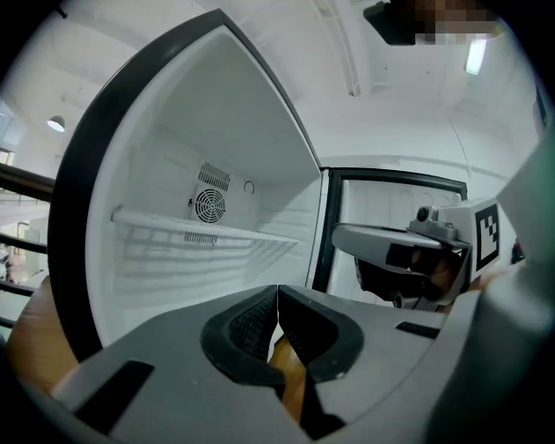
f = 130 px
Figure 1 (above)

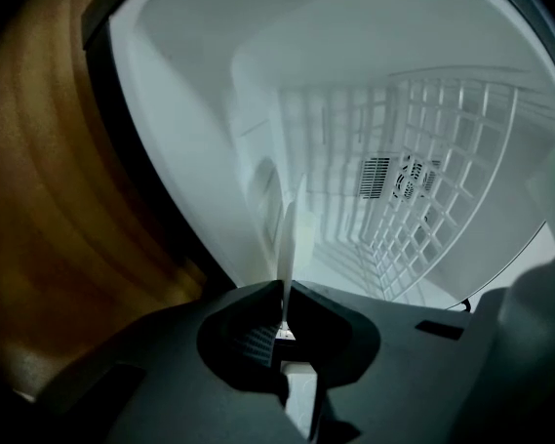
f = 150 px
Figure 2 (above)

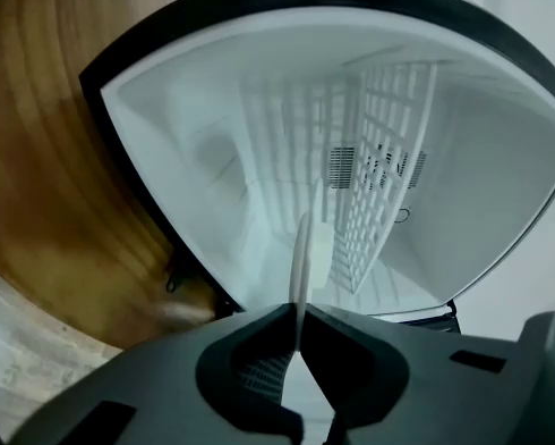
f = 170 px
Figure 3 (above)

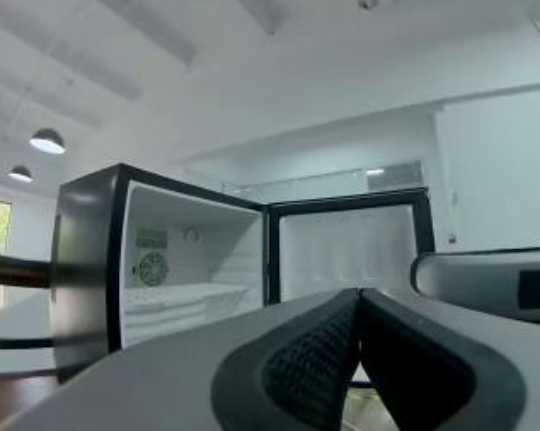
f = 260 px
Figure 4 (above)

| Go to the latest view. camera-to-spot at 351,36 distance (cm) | 279.5 |
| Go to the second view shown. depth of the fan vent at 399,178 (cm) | 21.6 |
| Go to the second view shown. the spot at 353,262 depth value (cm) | 34.4 |
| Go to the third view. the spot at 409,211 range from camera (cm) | 37.2 |
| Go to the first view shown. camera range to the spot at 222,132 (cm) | 25.4 |
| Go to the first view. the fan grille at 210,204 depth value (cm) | 32.4 |
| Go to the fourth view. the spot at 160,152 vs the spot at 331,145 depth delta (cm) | 127.8 |
